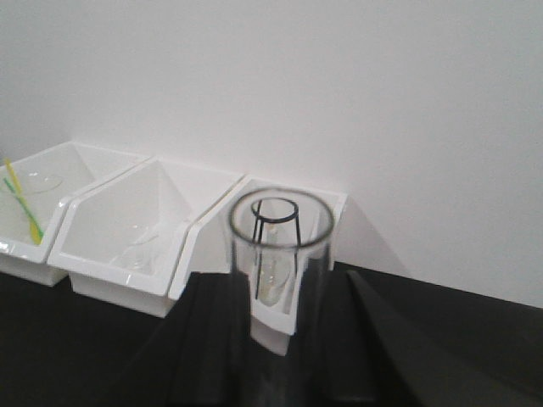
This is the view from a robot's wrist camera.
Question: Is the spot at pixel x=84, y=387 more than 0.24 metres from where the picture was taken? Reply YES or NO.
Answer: YES

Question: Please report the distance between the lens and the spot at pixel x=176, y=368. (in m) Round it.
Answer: Roughly 0.07 metres.

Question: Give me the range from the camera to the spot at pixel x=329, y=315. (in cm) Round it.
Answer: Somewhere near 9 centimetres.

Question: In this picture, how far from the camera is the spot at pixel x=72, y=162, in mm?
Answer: I'd estimate 692 millimetres.

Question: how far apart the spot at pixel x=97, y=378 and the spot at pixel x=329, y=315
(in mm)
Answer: It's about 405 millimetres.

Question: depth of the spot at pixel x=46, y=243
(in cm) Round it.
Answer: That's 50 centimetres.

